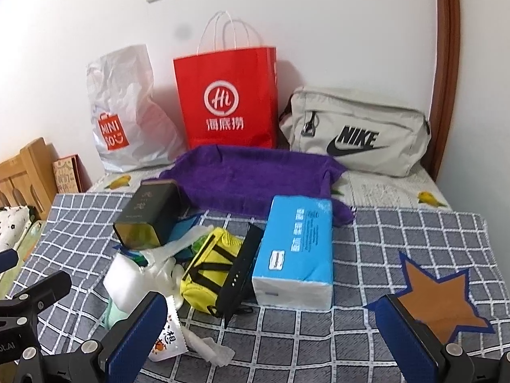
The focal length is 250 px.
Suppose the white tissue packet seen at (x=170, y=344) moved straight down the image without any sideways drift. Would it end up in the right half of the frame?
no
In standard pixel coordinates, does the yellow pouch have a smaller x-coordinate than the tissue pack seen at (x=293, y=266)?
yes
If you pan a magnifier upward starting at the photo's bottom edge, which of the yellow pouch or the white tissue packet seen at (x=170, y=344) does it pass over first?
the white tissue packet
If the image were displayed upside down on a monitor, which of the white tissue packet seen at (x=170, y=344) or the yellow pouch would a viewer see further down the screen?
the yellow pouch
Suppose the robot is aiming for the tissue pack but is positioned above the yellow pouch by mistake. To fix this, should it move right or left?
right
